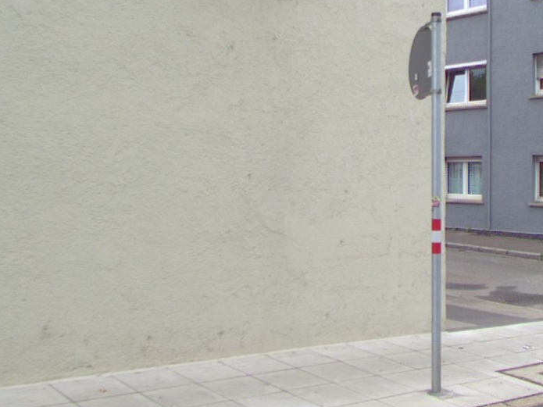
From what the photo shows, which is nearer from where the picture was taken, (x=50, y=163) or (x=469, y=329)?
(x=50, y=163)

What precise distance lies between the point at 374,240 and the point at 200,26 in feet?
9.20

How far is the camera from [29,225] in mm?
6003

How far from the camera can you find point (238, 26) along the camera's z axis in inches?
276

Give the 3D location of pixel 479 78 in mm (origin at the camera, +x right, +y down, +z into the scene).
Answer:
(6771, -3894, 24717)

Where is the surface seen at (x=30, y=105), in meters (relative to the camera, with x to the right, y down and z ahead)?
(-1.78, -0.70, 5.96)

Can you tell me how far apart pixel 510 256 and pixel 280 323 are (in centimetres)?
1172

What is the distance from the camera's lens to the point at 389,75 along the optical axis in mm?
8093

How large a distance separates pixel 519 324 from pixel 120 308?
510 centimetres

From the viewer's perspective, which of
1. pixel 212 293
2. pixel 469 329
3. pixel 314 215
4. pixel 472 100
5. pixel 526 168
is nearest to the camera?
pixel 212 293

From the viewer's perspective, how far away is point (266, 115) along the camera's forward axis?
23.6 ft

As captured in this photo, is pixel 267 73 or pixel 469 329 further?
pixel 469 329

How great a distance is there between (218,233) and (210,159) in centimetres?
63

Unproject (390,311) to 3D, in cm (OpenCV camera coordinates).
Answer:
(128, 111, 819)

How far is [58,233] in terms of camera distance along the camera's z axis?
614 cm

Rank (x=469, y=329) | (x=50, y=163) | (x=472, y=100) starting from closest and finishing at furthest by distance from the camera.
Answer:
(x=50, y=163)
(x=469, y=329)
(x=472, y=100)

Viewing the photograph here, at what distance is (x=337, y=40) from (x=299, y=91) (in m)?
0.69

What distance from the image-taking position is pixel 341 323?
7.82 m

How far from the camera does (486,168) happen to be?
21740 millimetres

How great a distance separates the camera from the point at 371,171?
26.2 ft

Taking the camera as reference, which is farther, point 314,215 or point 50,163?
point 314,215

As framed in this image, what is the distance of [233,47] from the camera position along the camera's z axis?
6.97 metres

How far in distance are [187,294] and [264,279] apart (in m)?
0.81
